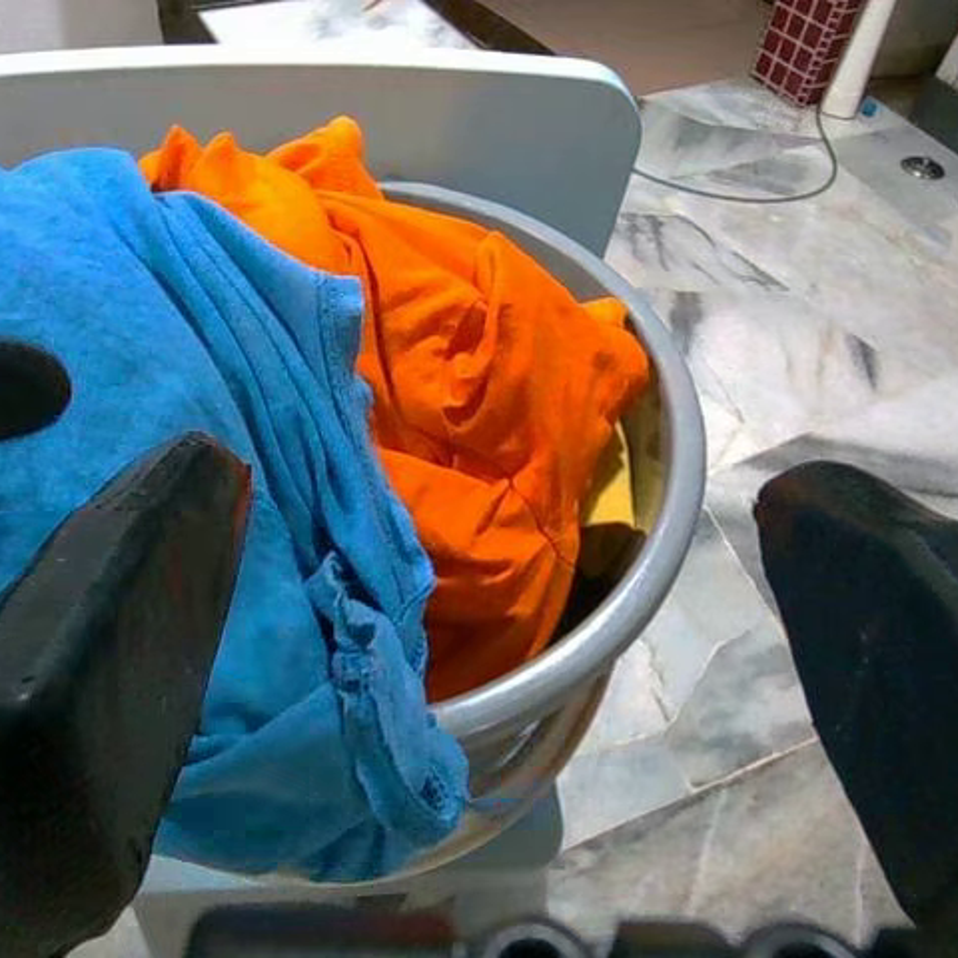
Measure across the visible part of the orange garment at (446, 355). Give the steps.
Physical size ≈ 23.0 cm
Edge pixels: (322, 128), (570, 582)
Apparent size = √((570 − 322)² + (582 − 128)²) = 517 px
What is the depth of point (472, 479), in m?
0.30
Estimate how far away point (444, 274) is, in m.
0.30
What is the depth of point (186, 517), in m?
0.08
